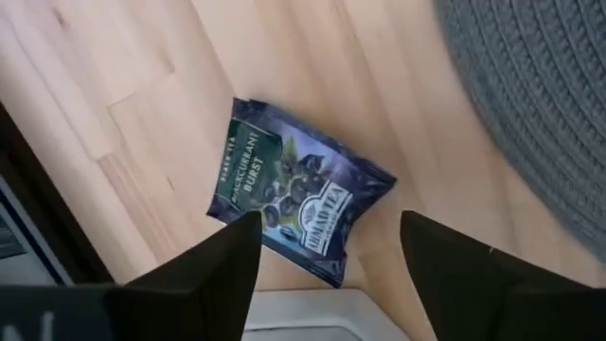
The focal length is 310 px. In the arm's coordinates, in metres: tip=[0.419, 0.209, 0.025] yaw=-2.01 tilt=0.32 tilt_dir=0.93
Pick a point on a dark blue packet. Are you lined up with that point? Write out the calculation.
Dark blue packet: at (295, 201)
Going straight down, the gripper lands at: (341, 212)
Gap right in the picture ≈ -0.019 m
Gap up in the picture ≈ 0.002 m
Picture right, in the arm's axes = (cos(yaw), sin(yaw)) = (cos(-2.01), sin(-2.01)) = (-0.425, -0.905)
Picture up, in the arm's axes = (-sin(yaw), cos(yaw)) = (0.905, -0.425)
Move = gap right · picture right + gap up · picture up = -0.019 · (-0.425, -0.905) + 0.002 · (0.905, -0.425) = (0.010, 0.016) m
New position = tip + move = (0.419, 0.209) + (0.010, 0.016) = (0.429, 0.225) m
Length of the move = √(0.010² + 0.016²) = 0.019 m
Lined up (within 0.02 m)? 0.019 < 0.02, so yes
